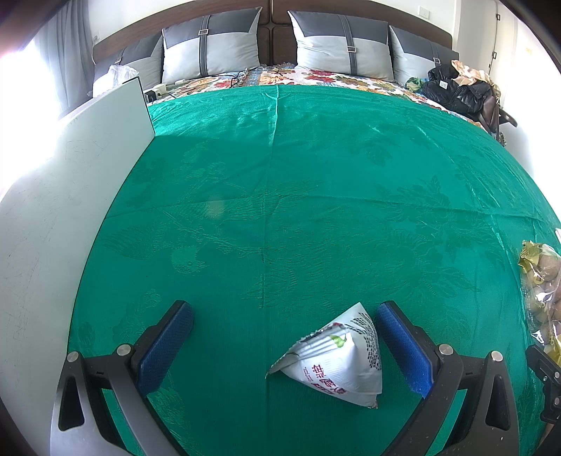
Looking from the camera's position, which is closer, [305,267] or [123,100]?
[305,267]

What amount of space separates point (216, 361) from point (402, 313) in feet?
0.32

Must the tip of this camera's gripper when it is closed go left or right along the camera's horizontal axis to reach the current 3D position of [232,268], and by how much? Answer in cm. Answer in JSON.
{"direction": "left", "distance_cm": 3.1}

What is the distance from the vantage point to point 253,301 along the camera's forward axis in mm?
115

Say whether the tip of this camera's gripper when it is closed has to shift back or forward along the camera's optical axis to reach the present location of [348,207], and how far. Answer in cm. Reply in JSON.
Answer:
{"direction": "forward", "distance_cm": 2.7}

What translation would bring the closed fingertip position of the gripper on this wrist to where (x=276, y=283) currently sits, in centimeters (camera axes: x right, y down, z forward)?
(-0.4, -1.1, -0.9)

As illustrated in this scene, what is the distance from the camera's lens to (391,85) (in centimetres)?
77.0

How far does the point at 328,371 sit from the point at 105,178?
23.7cm

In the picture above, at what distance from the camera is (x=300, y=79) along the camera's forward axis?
0.68m

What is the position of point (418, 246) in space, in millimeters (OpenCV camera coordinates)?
(98, 4, 136)

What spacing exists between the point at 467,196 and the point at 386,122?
16.9cm

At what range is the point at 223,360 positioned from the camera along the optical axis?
0.312ft

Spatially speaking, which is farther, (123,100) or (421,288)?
(123,100)

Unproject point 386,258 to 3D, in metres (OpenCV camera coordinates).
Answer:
(0.068, 0.011, 0.130)

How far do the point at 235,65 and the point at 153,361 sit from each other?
119.8 centimetres

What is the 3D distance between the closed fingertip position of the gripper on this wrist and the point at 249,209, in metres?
0.07

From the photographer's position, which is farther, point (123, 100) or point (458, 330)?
point (123, 100)

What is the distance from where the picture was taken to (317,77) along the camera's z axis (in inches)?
27.91

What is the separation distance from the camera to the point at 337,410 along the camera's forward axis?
0.08m

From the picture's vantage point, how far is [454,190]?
0.18m

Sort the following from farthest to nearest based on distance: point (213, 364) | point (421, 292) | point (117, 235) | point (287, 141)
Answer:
point (287, 141) > point (117, 235) > point (421, 292) > point (213, 364)

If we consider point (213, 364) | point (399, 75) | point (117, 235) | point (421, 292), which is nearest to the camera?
point (213, 364)

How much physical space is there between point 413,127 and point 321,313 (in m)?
0.33

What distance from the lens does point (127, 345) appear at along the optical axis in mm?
62

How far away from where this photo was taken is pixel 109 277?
0.12 m

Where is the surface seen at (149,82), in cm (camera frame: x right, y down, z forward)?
(-74.1, -87.3, 77.7)

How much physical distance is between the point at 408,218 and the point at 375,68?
1194 mm
